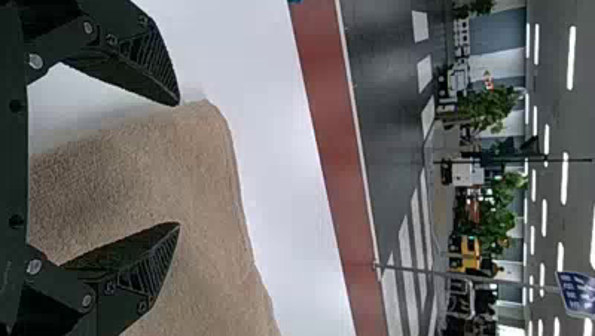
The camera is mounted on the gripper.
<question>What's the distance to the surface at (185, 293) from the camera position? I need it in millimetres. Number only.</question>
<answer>267</answer>
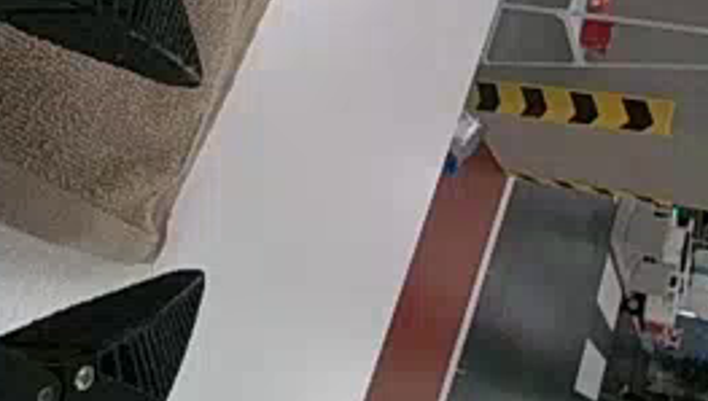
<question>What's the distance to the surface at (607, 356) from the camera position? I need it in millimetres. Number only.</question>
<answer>7466</answer>
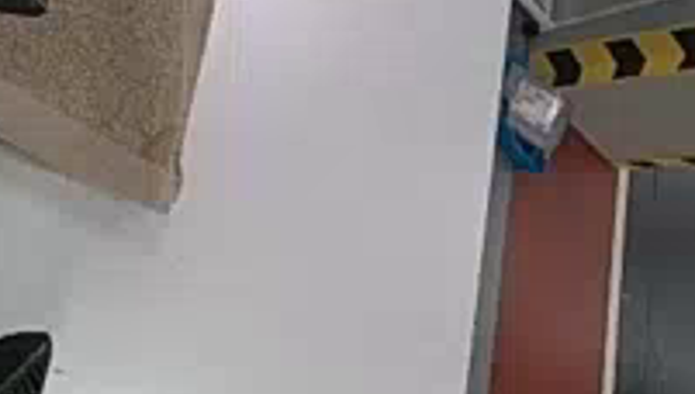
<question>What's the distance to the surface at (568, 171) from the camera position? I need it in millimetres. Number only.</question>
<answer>2655</answer>
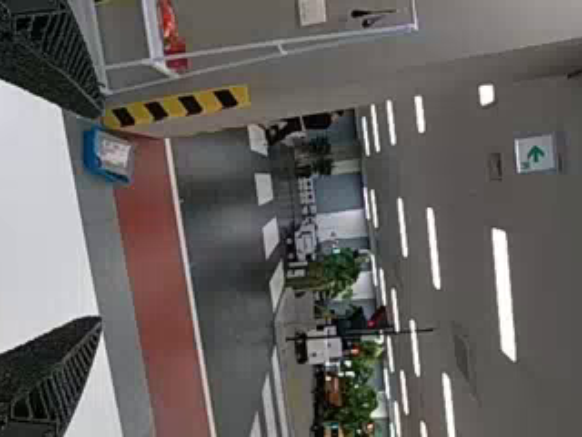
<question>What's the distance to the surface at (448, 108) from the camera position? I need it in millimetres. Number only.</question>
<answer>4953</answer>
